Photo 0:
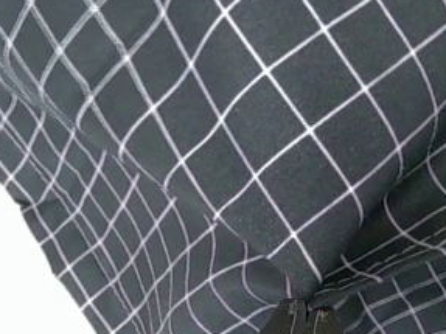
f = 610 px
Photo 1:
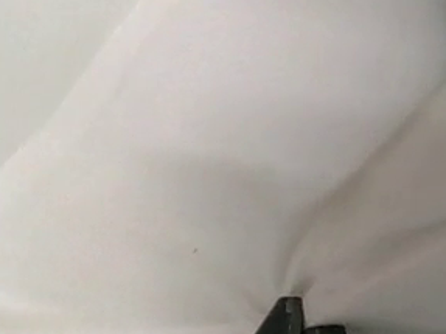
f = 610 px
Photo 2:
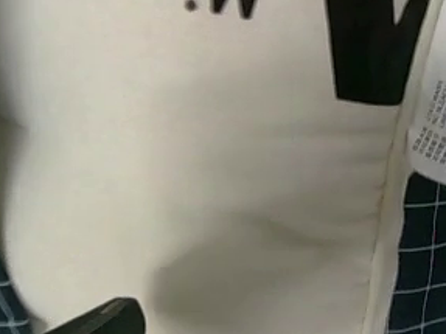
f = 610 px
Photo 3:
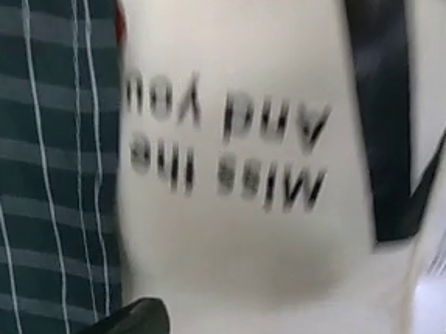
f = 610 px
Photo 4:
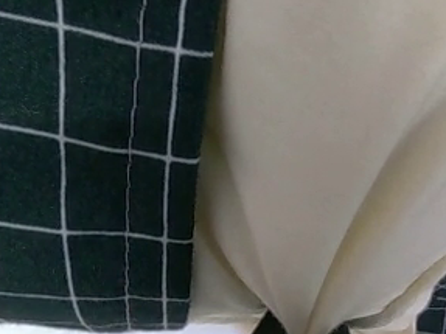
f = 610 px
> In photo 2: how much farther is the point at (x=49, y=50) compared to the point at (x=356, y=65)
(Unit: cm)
about 2 cm
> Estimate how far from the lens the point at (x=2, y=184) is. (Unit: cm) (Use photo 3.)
about 26 cm
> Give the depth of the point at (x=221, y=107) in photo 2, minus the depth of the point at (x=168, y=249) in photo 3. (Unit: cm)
-3 cm
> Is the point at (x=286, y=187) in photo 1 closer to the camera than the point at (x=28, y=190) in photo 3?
yep
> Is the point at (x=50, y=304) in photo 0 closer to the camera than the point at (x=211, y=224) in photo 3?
nope
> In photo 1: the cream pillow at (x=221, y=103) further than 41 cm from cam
nope
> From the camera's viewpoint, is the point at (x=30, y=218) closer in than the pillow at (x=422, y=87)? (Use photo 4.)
nope
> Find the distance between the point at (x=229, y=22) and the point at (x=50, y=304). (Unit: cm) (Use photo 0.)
about 20 cm
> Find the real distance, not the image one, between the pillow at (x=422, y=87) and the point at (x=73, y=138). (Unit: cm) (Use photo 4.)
about 8 cm
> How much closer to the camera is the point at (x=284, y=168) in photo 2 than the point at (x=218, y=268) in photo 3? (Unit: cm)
2 cm
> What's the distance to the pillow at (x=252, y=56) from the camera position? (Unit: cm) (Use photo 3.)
about 16 cm
